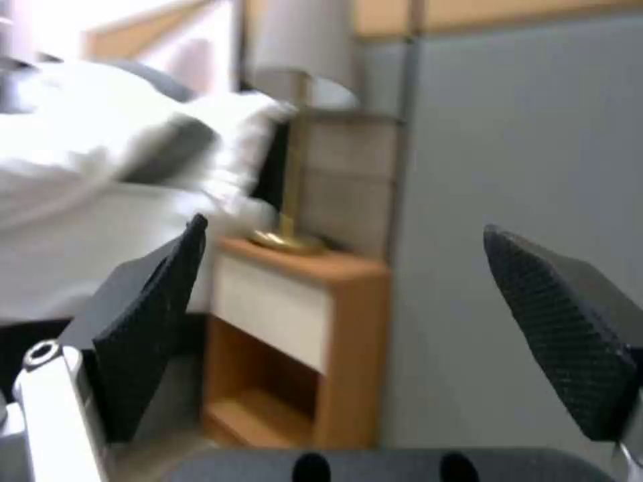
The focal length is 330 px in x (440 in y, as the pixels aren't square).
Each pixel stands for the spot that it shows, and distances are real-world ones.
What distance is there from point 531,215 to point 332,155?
540 mm

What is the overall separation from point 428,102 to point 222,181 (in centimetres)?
57.1

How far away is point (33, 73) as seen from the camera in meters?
0.694

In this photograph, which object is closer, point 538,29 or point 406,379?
point 538,29

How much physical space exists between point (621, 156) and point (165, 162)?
1011 millimetres

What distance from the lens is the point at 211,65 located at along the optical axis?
1211 mm

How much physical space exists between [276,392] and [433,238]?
1.888ft

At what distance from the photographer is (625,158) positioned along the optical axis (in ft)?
2.034

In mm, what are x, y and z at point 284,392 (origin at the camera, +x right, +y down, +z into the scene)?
(-118, 341, 1005)

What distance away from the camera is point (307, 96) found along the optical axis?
0.864 meters

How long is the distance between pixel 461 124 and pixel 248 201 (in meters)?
0.592

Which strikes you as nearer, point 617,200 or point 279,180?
point 617,200

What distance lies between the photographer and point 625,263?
62.3 centimetres

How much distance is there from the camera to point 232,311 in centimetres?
81.2

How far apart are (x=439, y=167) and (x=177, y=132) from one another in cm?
66.7

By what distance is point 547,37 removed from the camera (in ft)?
2.252

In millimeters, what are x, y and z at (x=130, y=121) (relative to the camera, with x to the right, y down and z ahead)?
(-415, -202, 693)

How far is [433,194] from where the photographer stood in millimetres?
832

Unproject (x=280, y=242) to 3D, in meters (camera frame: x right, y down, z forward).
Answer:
(-0.104, -0.006, 0.799)

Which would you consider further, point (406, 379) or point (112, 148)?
point (406, 379)

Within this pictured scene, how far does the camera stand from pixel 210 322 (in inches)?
34.02
